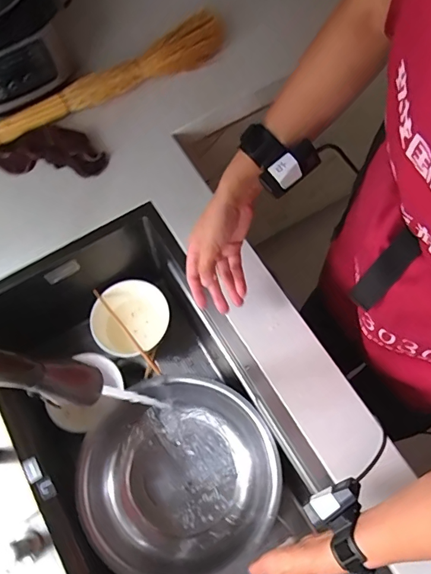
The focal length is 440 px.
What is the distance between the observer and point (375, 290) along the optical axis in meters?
0.50

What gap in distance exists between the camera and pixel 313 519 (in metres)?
0.50

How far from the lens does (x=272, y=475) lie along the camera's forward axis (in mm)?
691

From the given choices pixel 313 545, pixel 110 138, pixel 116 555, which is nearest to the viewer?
pixel 313 545

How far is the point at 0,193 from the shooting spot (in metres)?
0.80

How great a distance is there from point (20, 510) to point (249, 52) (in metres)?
1.20

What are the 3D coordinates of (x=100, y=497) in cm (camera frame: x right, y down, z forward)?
(-18.9, 34.8, 68.5)

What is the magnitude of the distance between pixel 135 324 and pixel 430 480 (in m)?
0.62

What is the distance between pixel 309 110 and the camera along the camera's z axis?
514mm

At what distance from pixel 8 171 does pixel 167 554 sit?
71.7cm

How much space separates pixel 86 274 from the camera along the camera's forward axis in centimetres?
80.8

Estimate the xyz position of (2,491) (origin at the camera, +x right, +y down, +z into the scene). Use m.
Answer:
(-0.307, 0.297, 0.601)

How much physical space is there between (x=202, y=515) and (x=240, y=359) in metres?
0.32

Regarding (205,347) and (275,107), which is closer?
(275,107)

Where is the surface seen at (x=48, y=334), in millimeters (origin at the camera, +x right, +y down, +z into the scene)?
(-326, 97, 848)

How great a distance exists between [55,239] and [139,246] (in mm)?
150

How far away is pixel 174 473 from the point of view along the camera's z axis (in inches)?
31.04

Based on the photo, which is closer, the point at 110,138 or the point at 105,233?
the point at 105,233

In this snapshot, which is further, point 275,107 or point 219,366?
point 219,366

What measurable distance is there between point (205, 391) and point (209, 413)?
78 mm

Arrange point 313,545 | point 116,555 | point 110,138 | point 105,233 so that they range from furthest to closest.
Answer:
1. point 110,138
2. point 105,233
3. point 116,555
4. point 313,545

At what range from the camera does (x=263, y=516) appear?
2.239 ft

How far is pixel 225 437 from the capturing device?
0.81m
